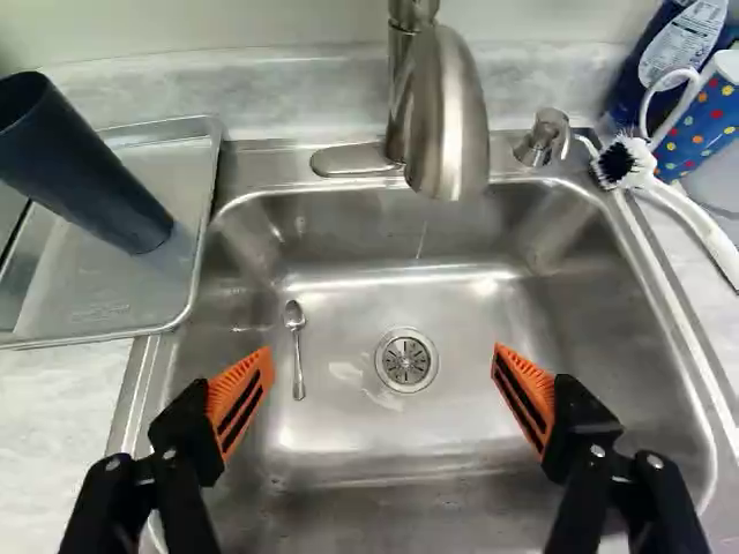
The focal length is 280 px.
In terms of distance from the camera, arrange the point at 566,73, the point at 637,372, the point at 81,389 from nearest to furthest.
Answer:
1. the point at 81,389
2. the point at 637,372
3. the point at 566,73

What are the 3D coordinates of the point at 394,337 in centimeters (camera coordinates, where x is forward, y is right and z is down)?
(51.3, 2.6, 9.2)

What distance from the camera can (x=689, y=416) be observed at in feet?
0.908

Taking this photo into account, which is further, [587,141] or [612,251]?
[587,141]

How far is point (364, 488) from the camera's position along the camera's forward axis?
1.305ft

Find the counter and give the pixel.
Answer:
(52, 428)

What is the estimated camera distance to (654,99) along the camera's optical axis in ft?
1.120

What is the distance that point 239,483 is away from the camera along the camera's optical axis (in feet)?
1.168

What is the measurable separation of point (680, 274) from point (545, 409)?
0.381m

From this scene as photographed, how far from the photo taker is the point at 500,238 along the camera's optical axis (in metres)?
0.489

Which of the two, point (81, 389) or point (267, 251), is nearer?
point (81, 389)

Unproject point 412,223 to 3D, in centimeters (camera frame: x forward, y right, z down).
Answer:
(44.8, 5.3, -10.6)

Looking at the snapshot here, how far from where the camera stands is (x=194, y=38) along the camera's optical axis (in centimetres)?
33.4

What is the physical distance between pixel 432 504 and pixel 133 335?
0.394 metres

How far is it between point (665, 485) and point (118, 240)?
1.490 ft

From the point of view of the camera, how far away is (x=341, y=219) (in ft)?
1.412

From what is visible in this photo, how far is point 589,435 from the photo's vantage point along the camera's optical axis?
10.7cm

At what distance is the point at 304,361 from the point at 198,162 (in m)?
0.349
